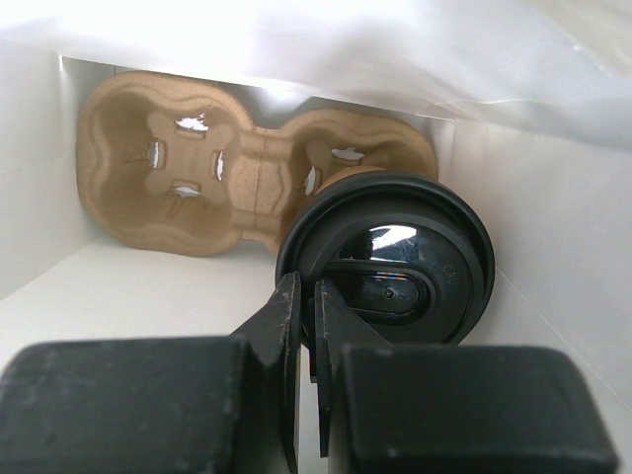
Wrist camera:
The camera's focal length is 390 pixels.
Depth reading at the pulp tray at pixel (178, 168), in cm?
26.6
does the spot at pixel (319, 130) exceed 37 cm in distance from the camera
no
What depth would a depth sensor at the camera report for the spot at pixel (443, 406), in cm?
3.0
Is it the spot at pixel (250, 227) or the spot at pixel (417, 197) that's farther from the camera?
spot at pixel (250, 227)
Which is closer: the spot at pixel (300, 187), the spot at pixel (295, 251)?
spot at pixel (295, 251)
